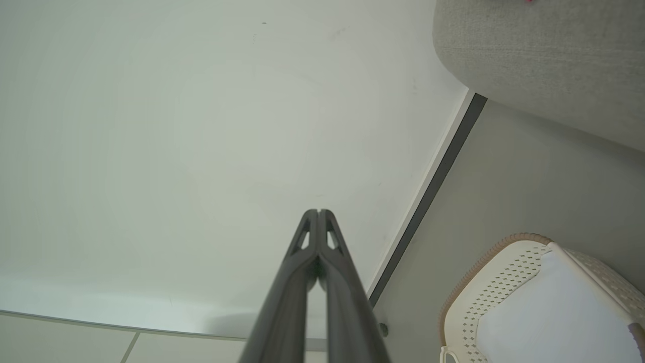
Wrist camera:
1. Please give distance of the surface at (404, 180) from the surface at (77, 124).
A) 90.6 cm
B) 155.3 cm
A
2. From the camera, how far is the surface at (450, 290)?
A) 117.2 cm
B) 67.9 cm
B
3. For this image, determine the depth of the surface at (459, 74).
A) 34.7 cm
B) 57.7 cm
A
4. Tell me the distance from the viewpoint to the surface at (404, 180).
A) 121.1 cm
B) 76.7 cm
B
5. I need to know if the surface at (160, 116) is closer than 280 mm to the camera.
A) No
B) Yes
A
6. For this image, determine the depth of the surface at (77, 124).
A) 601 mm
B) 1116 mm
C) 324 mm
A
